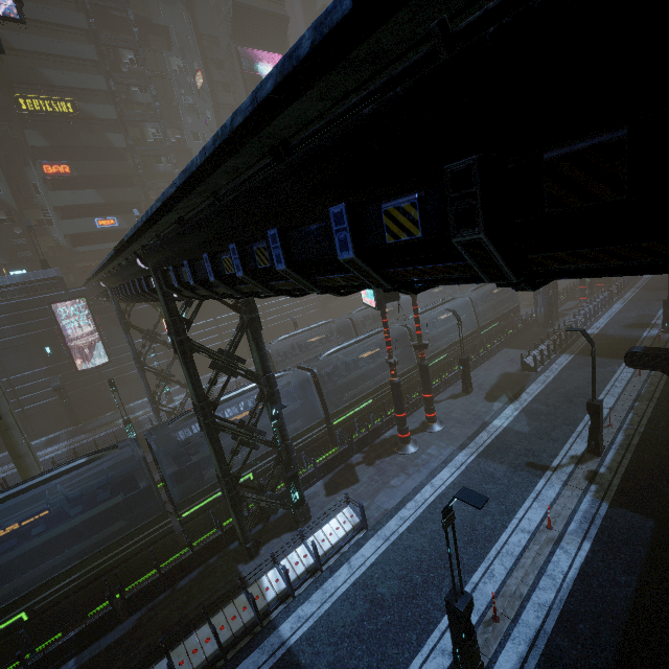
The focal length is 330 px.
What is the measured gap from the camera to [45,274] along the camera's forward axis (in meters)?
29.5

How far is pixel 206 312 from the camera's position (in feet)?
124

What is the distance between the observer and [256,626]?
34.3 ft

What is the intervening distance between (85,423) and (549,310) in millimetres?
43609

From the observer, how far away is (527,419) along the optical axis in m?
18.0

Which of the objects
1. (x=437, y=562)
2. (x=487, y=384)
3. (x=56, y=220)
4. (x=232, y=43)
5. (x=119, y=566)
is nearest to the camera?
(x=437, y=562)

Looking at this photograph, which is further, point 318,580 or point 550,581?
point 318,580

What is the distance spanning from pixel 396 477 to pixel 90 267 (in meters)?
44.2

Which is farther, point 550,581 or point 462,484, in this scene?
point 462,484

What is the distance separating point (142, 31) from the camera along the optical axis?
1730 inches

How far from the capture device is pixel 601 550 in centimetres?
1063

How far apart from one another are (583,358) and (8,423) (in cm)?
3640

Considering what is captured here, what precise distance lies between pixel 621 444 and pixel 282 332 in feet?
117

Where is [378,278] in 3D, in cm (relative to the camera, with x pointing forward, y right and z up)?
(362, 48, 60)

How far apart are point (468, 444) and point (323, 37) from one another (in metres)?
18.0

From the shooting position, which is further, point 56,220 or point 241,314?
point 56,220

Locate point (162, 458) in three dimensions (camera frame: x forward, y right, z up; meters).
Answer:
(22.20, -11.41, -8.22)

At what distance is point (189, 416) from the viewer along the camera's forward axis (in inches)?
587

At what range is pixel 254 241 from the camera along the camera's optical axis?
5508 mm

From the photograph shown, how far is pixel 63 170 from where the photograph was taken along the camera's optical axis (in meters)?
36.5

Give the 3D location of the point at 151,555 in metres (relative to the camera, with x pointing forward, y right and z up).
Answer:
(13.37, -7.33, -8.83)

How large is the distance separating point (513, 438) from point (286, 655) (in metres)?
13.2

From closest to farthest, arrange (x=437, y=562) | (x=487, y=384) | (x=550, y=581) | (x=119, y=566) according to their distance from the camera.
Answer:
(x=550, y=581)
(x=437, y=562)
(x=119, y=566)
(x=487, y=384)
